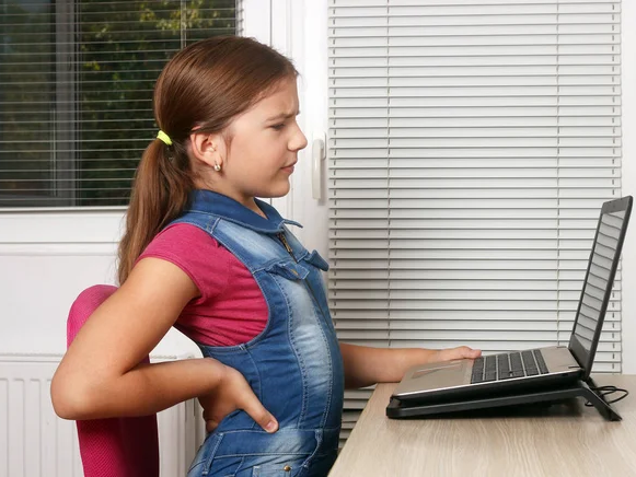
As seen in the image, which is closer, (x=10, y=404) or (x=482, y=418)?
(x=482, y=418)

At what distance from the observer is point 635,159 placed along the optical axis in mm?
2144

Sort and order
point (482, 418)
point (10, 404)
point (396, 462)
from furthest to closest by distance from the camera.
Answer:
point (10, 404), point (482, 418), point (396, 462)

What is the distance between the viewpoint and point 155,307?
107 centimetres

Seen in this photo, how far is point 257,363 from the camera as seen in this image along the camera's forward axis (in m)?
1.20

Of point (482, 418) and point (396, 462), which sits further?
point (482, 418)

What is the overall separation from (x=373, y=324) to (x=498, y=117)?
0.59 meters

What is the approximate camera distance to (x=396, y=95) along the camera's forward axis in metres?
2.18

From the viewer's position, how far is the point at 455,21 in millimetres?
2166

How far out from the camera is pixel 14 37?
92.8 inches

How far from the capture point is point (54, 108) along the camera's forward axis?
2.36m

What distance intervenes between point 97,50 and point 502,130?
106 centimetres

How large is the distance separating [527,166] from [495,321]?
1.25 feet

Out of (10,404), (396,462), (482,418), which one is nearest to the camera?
(396,462)

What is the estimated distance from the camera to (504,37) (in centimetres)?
216

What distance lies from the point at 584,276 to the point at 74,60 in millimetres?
1406

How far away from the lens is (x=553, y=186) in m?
2.15

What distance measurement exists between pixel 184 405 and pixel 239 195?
2.75ft

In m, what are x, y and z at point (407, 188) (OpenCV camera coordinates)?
(0.22, -0.12, 2.19)

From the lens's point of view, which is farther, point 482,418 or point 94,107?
point 94,107

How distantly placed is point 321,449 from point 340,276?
994 mm

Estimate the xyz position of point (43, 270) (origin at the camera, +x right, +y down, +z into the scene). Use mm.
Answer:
(-683, 80, 2229)

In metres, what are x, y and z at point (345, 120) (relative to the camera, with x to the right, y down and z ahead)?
(0.07, -0.29, 2.20)
